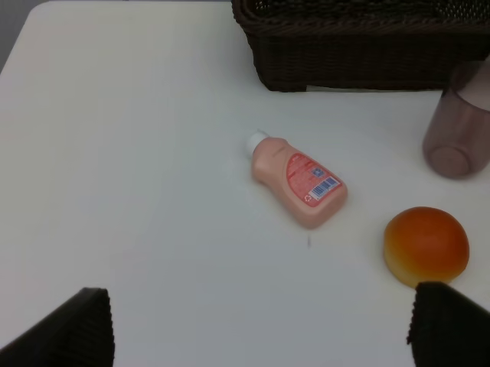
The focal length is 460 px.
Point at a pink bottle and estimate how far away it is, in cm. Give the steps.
Location: (305, 186)
Endpoints: (274, 193), (309, 157)
Size in the image = sqrt((309 - 274)^2 + (193 - 157)^2) = 50 px
True size ≈ 4.7 cm
Distance from the camera = focal length * true size / size in the image = 460 * 4.7 / 50 = 43.2 cm
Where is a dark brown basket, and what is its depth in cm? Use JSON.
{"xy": [388, 45], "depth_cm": 46.6}
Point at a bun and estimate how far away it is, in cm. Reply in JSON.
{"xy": [426, 241], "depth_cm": 36.5}
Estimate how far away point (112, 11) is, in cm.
62.4
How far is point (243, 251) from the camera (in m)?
0.41
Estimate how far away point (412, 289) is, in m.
0.39
